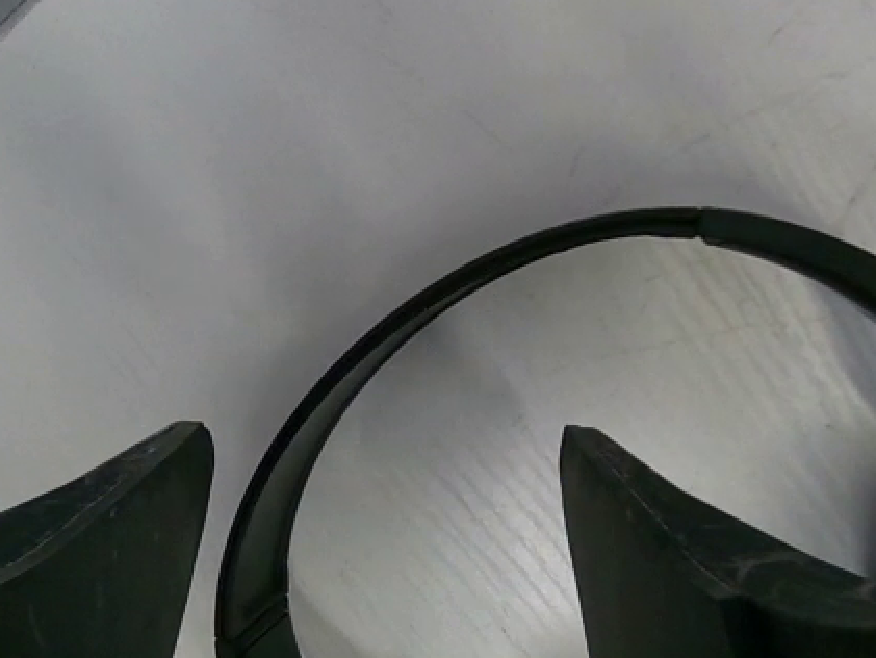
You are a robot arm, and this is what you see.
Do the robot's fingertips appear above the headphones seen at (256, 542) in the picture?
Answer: yes
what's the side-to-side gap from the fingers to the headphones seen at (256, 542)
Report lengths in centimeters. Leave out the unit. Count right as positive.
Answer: -2.7
